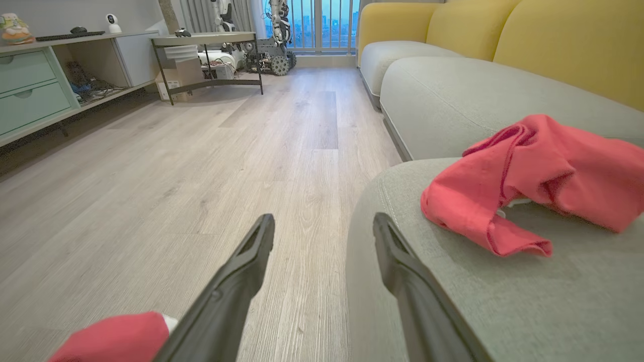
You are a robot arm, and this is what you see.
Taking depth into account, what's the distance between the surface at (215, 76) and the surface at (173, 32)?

Looks like 0.56 m.

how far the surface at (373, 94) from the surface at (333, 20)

I'd say 2.28 m.

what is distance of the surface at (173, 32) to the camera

Looks like 2.40 m.

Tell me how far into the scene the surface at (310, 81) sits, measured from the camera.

I'd say 2.65 m.

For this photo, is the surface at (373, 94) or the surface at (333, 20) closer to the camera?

It looks like the surface at (373, 94) is nearer.

